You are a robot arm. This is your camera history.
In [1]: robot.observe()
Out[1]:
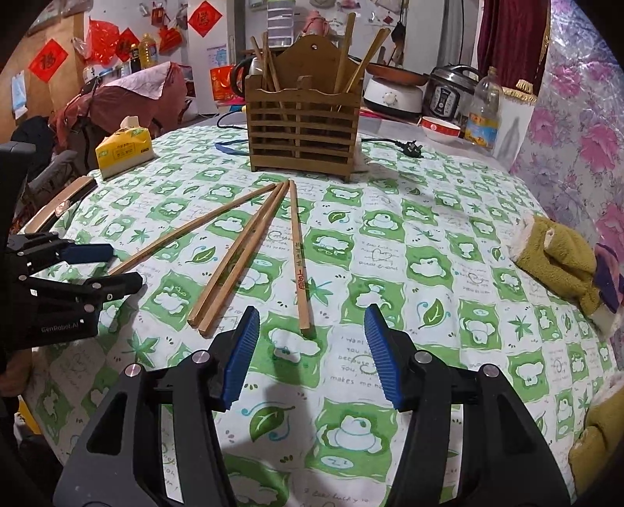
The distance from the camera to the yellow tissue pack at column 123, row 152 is 32 cm.
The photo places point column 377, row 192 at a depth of 28 cm.
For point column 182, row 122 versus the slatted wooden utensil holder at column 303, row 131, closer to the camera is the slatted wooden utensil holder at column 303, row 131.
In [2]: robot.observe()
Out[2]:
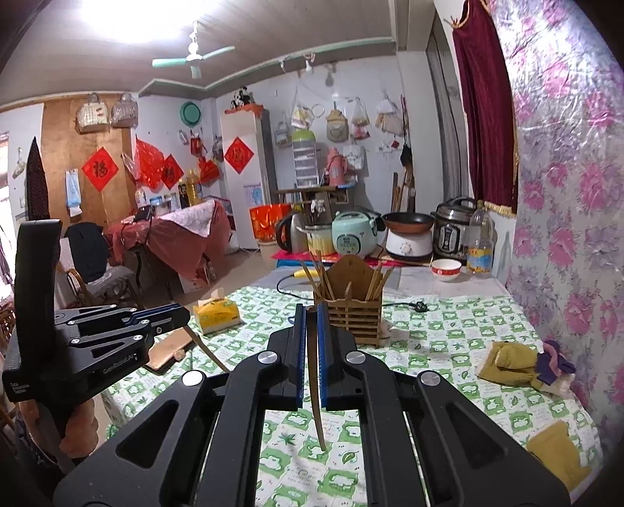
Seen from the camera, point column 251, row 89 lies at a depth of 256 cm.
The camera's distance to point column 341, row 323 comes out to 51 cm.
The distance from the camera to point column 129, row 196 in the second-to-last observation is 26 cm.
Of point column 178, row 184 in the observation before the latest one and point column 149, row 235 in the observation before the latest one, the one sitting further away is point column 178, row 184 in the observation before the latest one.
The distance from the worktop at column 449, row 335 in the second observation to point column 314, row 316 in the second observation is 51 cm.
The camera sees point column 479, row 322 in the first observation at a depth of 15 cm.
